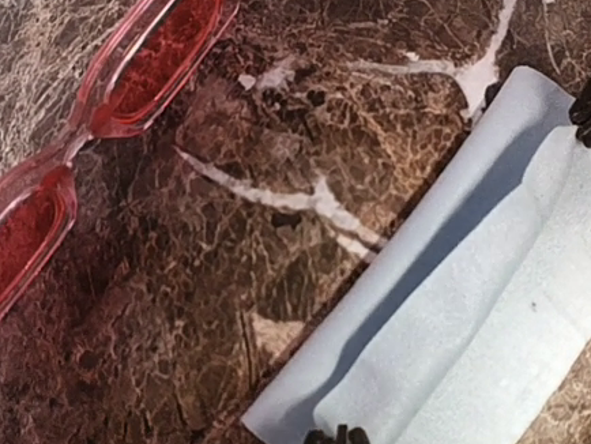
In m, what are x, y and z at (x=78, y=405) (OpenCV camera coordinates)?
(-0.066, 0.055, 0.124)

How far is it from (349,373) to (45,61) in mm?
146

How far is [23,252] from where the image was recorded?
0.133 meters

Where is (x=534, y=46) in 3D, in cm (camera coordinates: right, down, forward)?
(8.7, -6.3, 14.7)

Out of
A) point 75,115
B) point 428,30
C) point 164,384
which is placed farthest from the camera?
point 428,30

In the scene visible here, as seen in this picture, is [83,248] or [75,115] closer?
[75,115]

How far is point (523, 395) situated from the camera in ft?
0.399

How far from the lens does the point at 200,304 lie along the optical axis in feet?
0.426

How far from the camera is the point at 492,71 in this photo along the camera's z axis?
144 mm

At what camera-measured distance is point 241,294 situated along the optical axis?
0.130 meters

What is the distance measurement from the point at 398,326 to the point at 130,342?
0.248ft

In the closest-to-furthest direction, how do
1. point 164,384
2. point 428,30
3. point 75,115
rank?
point 75,115 < point 164,384 < point 428,30

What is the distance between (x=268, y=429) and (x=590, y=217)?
12.0 cm

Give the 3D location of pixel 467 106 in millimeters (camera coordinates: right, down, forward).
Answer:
(56, -37, 141)

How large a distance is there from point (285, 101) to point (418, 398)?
9.5 cm

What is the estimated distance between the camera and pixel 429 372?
113mm

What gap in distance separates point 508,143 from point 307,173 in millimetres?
62

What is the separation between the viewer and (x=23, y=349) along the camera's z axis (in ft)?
0.416

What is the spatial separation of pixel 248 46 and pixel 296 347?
0.314 ft

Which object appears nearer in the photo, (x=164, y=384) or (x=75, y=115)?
(x=75, y=115)

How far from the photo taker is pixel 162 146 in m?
0.140

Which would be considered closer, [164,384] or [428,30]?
[164,384]

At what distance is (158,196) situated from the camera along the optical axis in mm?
136
